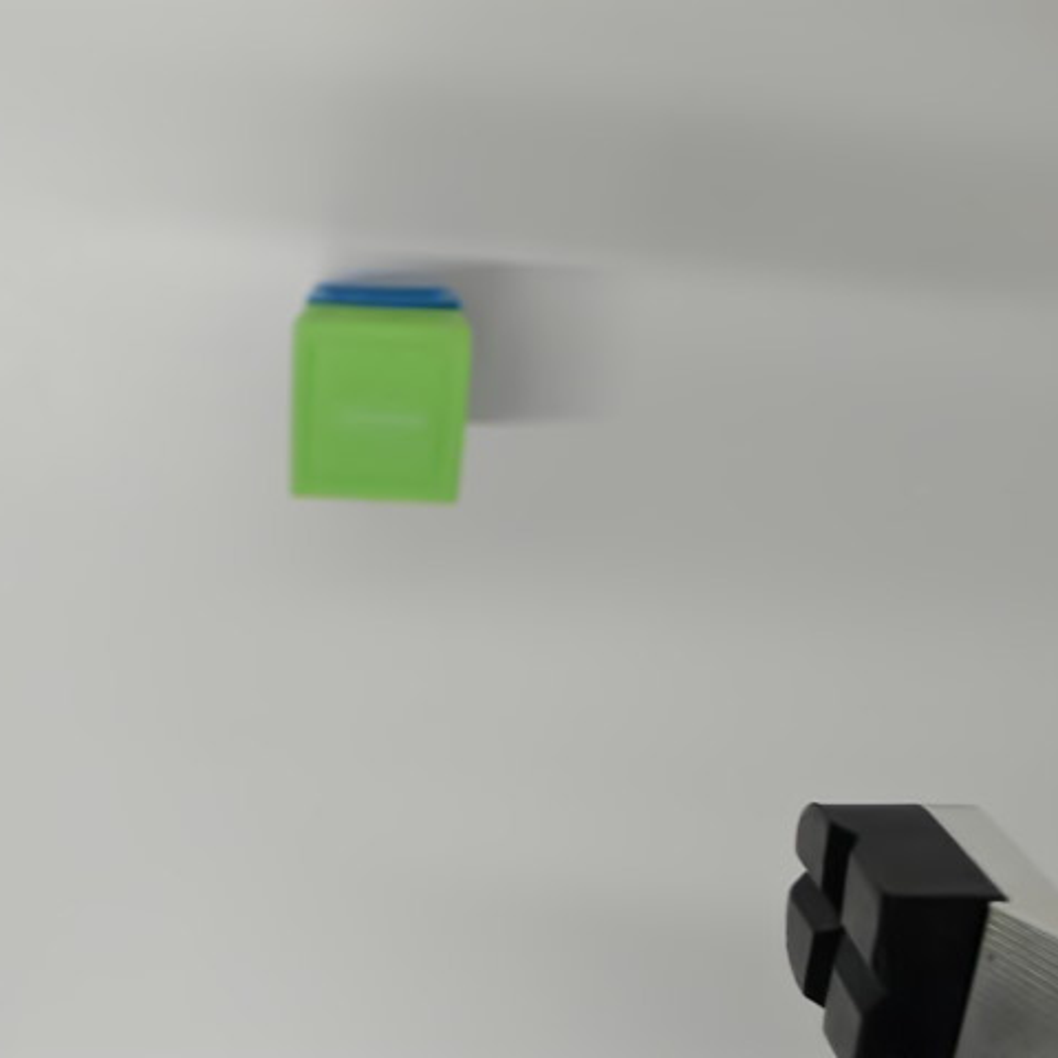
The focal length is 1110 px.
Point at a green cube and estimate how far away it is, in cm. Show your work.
Position in the image: (380, 373)
Edges: (293, 400), (465, 406)
Size in the image = √((465 − 293)² + (406 − 400)²) = 172 px
True size ≈ 5.3 cm
Depth = focal length × true size ÷ size in the image = 1110 × 5.3 ÷ 172 = 34.2 cm
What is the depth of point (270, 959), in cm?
52.2
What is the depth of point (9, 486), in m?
0.459
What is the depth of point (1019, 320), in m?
0.434
